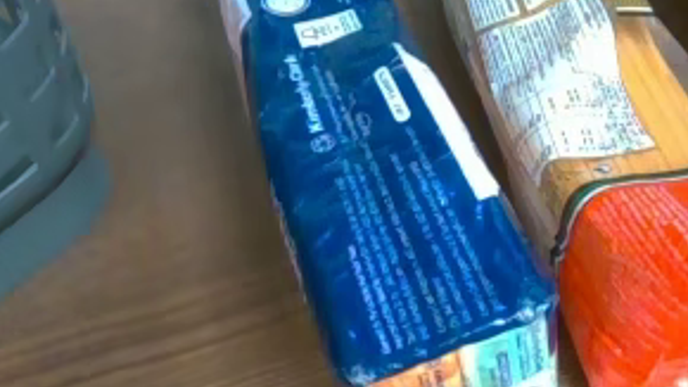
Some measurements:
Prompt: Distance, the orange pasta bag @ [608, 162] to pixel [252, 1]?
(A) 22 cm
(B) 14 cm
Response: (B)

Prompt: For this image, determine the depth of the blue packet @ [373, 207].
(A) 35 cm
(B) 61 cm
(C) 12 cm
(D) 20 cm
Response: (D)

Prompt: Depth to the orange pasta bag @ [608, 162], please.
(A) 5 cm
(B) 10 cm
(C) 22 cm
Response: (C)

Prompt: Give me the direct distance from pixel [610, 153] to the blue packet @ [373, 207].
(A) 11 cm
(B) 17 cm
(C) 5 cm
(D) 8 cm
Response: (D)

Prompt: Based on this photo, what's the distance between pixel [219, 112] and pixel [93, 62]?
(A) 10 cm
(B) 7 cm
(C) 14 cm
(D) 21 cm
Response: (A)

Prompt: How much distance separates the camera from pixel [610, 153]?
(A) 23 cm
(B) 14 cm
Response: (A)

